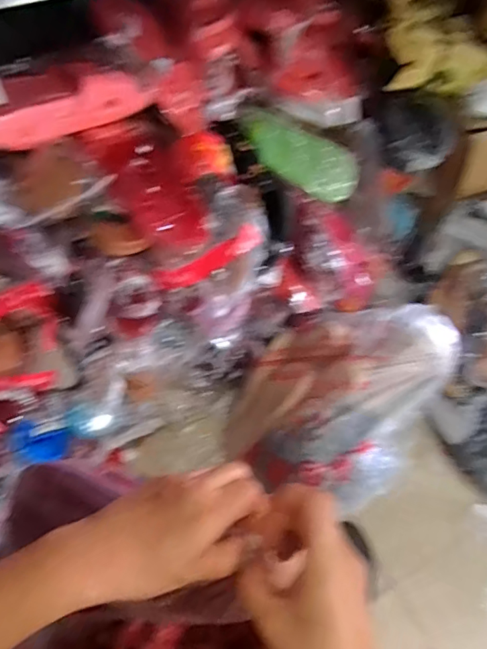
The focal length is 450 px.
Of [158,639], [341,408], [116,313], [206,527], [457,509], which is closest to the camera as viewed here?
[206,527]

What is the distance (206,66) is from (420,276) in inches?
24.40

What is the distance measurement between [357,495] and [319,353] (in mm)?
256

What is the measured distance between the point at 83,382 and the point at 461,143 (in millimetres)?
856

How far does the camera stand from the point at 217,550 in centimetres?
30.1

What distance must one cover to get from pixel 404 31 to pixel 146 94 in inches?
19.08

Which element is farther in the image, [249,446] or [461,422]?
[461,422]

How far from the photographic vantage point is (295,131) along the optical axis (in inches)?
34.71

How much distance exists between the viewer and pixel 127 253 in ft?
2.124

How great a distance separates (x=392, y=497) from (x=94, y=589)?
76.9 cm

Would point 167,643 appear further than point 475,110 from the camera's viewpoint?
No

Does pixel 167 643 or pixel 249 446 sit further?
pixel 249 446

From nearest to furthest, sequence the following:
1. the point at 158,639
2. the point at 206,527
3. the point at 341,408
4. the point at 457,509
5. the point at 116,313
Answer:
the point at 206,527 → the point at 158,639 → the point at 116,313 → the point at 341,408 → the point at 457,509

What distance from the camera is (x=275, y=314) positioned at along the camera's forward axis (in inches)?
33.63

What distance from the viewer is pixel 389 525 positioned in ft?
2.876

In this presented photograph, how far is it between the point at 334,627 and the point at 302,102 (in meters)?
0.846

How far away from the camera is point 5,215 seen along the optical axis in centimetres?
57.3

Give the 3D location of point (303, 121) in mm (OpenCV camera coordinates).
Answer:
(116, -394, 880)

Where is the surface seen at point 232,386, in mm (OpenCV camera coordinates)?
(-25, 137, 1005)

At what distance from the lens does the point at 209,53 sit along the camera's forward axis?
0.821 m

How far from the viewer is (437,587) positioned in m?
0.824

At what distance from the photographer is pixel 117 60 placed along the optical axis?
29.00 inches

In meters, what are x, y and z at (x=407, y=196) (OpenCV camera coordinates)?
(0.369, -0.287, 1.019)
